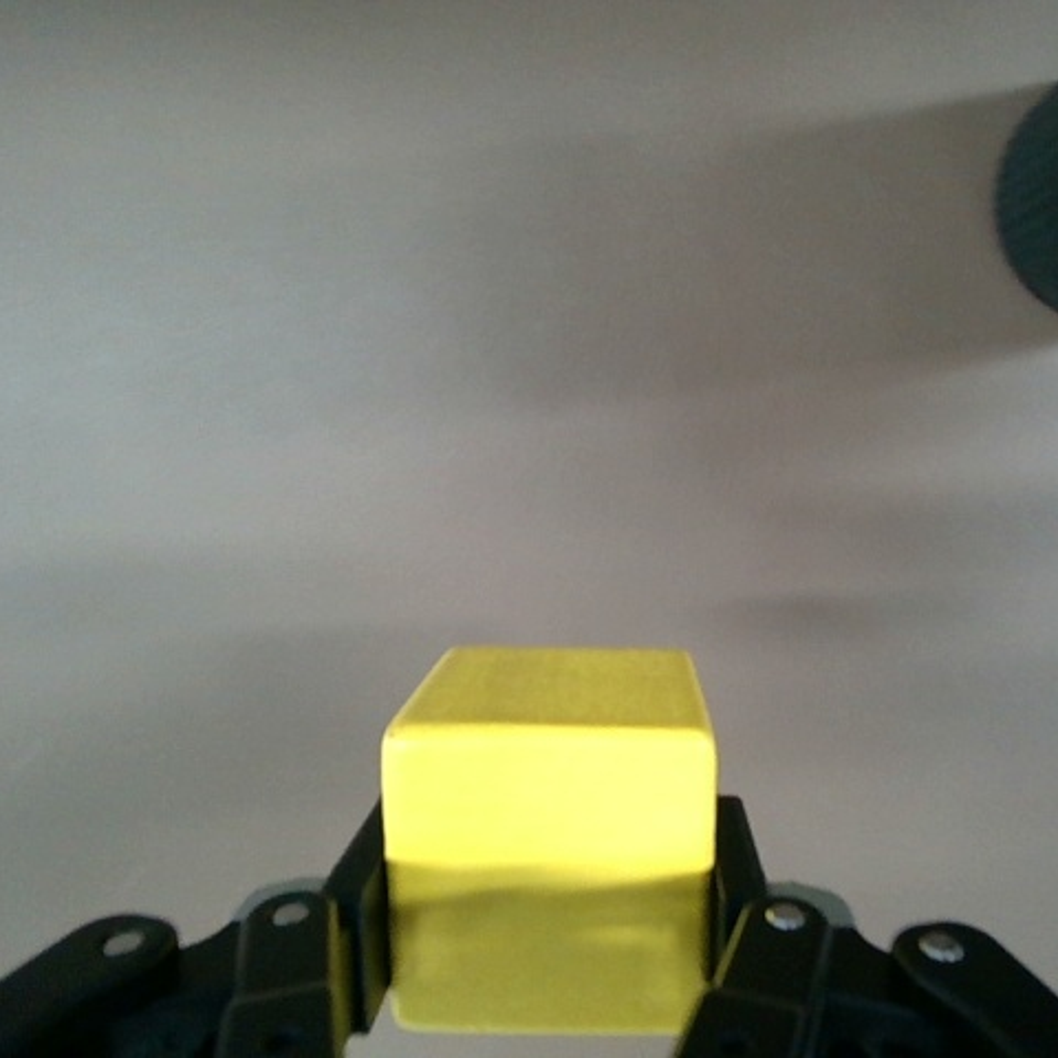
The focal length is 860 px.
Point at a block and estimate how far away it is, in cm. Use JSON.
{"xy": [545, 772], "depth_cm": 12.5}
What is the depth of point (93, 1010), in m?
0.097
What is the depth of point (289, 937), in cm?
11.0
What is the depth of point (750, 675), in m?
0.347
